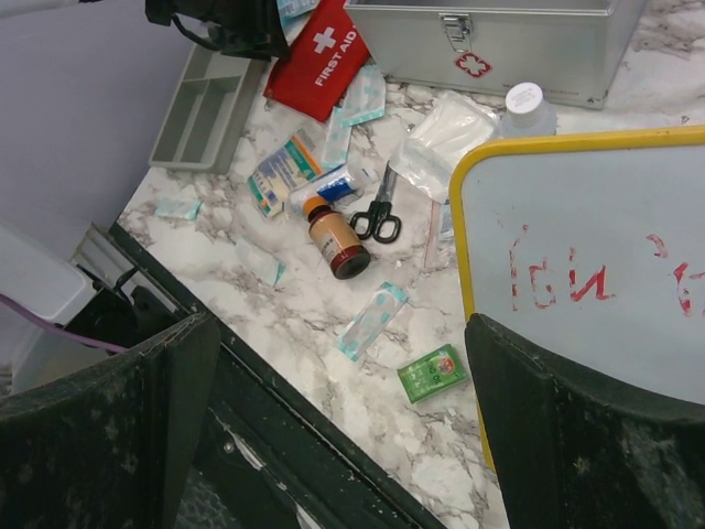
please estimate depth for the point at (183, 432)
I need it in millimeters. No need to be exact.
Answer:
118 mm
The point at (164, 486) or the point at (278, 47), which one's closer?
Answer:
The point at (164, 486)
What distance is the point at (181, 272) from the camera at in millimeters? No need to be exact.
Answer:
611 mm
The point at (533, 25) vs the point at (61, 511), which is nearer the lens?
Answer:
The point at (61, 511)
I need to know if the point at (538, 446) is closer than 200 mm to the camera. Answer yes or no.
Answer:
Yes
